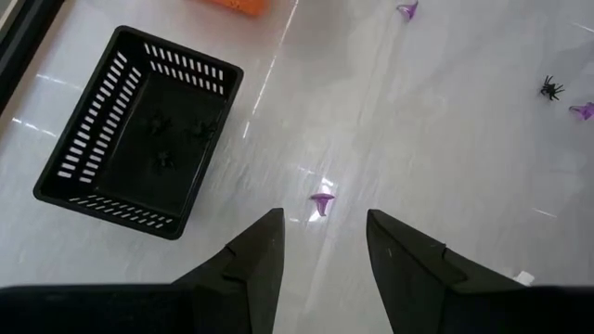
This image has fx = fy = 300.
**Question:** How far do the arm's fingertips sit from the black spider at (552, 88)? Use cm. Reply in plain English.
**Answer:** Looks like 43.1 centimetres.

**Question:** Give a pixel on a black basket, and its distance along the optical axis in cm.
**Answer:** (140, 131), 28.8 centimetres

